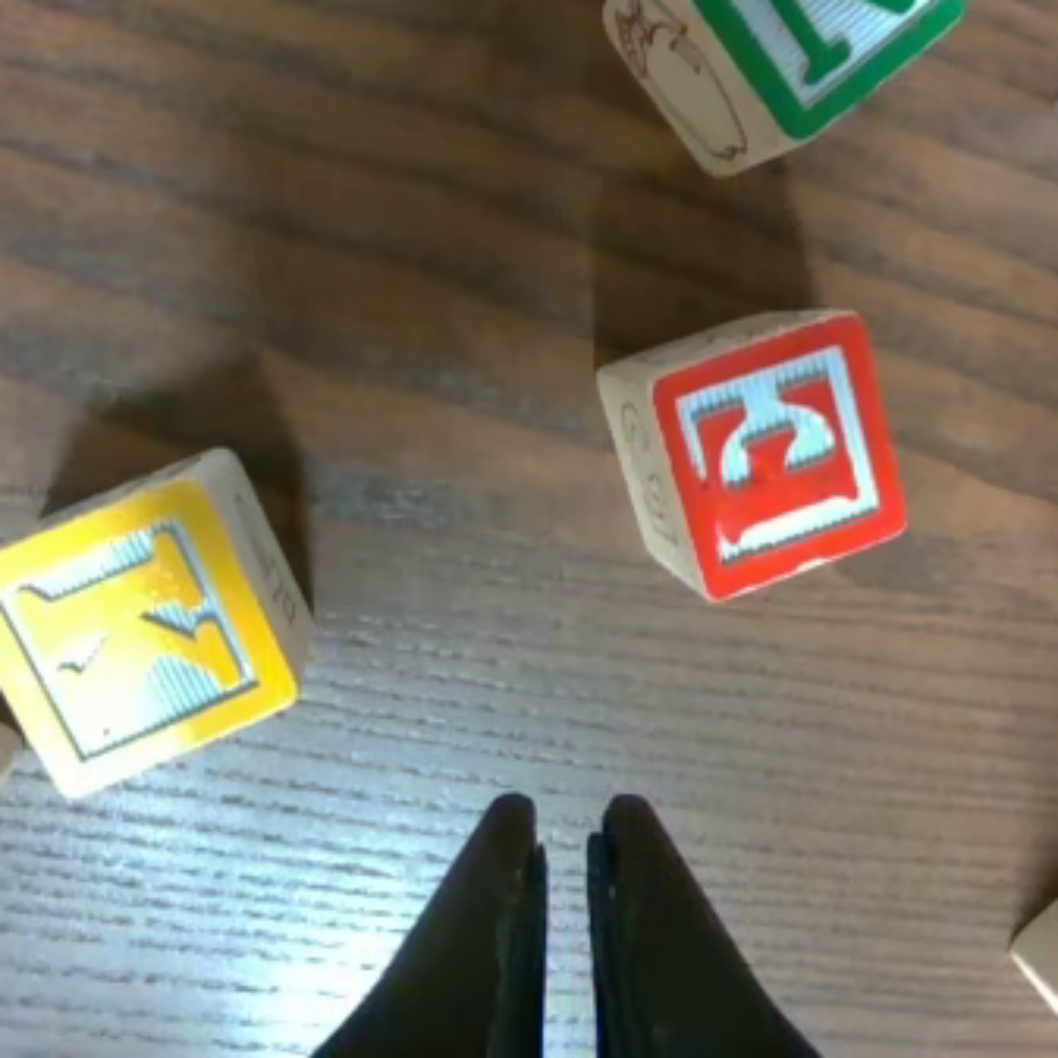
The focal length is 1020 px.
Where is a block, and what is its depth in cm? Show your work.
Pixel: (136, 613)
Opposite edges: (85, 502), (198, 744)
Size in the image = √((198 - 85)² + (744 - 502)²) = 267 px
Physical size ≈ 3.1 cm
Distance = focal length × physical size / size in the image = 1020 × 3.1 / 267 = 11.8 cm
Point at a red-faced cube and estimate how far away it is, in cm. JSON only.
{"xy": [745, 409], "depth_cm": 12.6}
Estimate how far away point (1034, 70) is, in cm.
15.8
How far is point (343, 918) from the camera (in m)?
0.159
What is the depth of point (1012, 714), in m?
0.175
